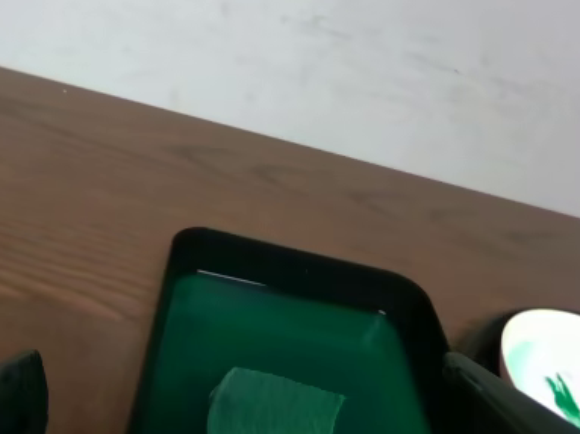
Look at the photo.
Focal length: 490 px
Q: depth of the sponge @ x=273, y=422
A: Looks like 24.7 cm.
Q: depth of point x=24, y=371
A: Looks like 8.1 cm.
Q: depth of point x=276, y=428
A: Looks like 24.6 cm.
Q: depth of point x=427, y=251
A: Looks like 50.4 cm.
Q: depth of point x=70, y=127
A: Looks like 48.3 cm.
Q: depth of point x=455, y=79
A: Looks like 59.0 cm.
